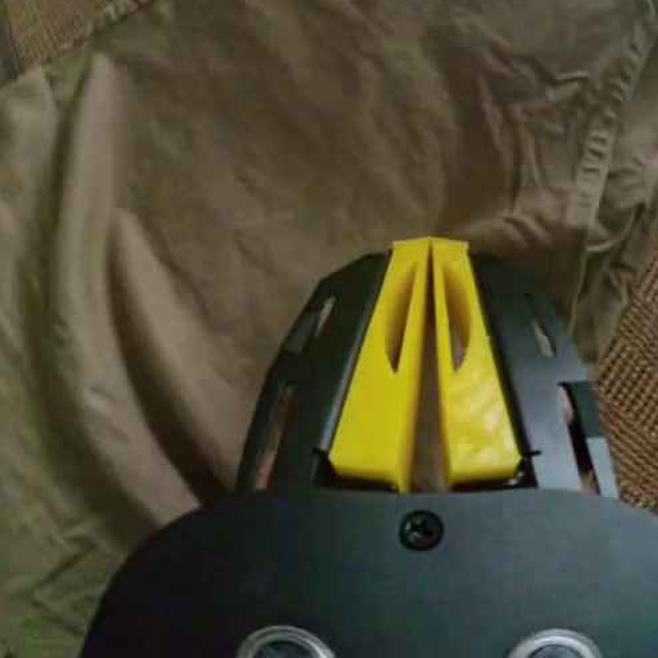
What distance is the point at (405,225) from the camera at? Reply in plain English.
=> The estimated depth of the point at (405,225) from the camera is 14.8 centimeters.
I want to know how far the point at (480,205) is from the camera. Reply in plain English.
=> The point at (480,205) is at a depth of 14.6 centimeters.
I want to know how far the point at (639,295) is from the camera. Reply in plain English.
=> From the lens, the point at (639,295) is about 14.6 centimeters away.
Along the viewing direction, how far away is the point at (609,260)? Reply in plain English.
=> In camera coordinates, the point at (609,260) has a depth of 14.4 centimeters.
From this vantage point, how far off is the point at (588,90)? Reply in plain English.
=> Seen from the camera, the point at (588,90) lies at a depth of 13.6 centimeters.
